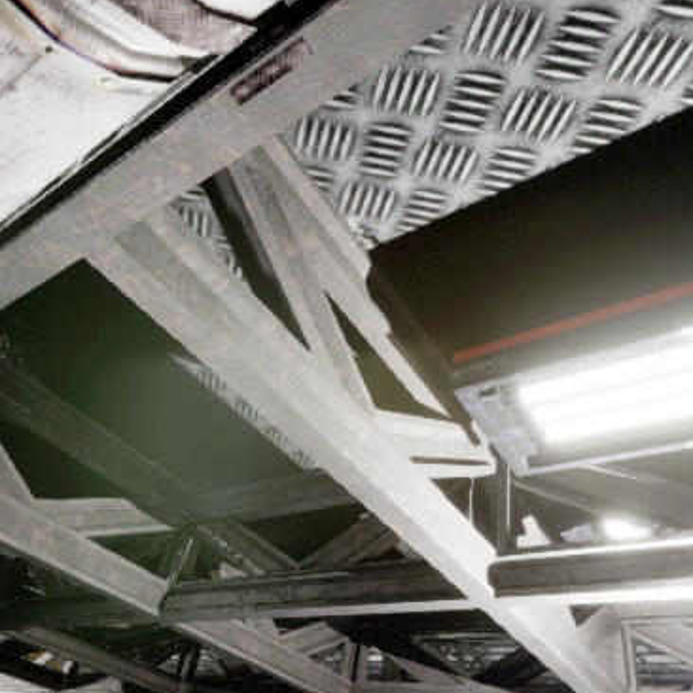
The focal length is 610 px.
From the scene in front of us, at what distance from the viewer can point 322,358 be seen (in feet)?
5.95

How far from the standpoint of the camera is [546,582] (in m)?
2.25

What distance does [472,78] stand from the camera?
5.64 feet

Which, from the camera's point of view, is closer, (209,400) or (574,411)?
(574,411)

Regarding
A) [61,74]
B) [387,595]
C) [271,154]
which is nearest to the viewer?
[61,74]

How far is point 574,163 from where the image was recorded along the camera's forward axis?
1849 mm

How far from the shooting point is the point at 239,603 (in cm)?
304

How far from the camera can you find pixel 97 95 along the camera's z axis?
35.1 inches

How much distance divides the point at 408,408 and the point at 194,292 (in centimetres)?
157

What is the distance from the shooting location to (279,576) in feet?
9.69

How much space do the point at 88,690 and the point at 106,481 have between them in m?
3.84

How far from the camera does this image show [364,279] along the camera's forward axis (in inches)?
86.2

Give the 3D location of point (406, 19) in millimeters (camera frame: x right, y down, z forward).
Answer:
(76, -424, 866)

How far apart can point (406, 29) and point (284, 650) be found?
4066mm

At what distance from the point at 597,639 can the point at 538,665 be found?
0.71m

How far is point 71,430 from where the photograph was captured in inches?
127

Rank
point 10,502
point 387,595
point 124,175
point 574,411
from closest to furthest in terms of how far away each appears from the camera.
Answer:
1. point 124,175
2. point 574,411
3. point 387,595
4. point 10,502

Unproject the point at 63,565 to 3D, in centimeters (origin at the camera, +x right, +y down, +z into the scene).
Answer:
(-144, 112, 290)

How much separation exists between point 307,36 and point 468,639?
18.4 meters

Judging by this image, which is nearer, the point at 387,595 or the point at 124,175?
the point at 124,175

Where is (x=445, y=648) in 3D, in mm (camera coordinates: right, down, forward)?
(3294, 10116, 19267)

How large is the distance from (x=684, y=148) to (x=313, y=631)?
12.8 ft
